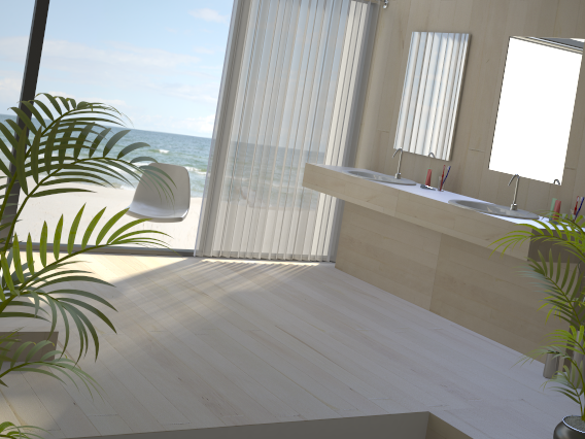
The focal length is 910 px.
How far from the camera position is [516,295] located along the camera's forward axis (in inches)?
209

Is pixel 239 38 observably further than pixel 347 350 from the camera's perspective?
Yes

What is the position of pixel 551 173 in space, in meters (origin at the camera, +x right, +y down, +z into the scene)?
(1.53, -0.26, 5.28)

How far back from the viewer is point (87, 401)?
3624mm

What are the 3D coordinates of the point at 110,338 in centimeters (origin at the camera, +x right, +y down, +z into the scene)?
(-84, 55, 445)

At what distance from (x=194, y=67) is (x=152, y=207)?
10837 mm

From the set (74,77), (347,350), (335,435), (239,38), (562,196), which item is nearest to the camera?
(335,435)

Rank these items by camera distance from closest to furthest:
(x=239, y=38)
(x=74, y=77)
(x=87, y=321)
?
(x=87, y=321)
(x=239, y=38)
(x=74, y=77)

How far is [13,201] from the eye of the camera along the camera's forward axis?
6.00 meters

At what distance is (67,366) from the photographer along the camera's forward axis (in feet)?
7.97

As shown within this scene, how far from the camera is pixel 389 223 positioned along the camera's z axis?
21.1 ft

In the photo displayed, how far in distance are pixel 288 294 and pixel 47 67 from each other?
11.2 m

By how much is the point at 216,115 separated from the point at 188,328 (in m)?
2.02

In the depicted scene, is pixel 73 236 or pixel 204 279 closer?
pixel 73 236

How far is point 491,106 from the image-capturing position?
5.76m

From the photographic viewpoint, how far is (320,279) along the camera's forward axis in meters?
6.51

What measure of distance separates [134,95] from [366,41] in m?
10.1

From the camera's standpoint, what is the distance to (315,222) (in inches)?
273

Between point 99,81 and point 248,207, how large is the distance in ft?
33.5

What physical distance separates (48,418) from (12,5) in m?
13.4

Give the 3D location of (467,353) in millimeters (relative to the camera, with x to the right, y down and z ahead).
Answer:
(963, 738, 5064)

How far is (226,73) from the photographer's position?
6386 mm

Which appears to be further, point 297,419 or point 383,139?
point 383,139
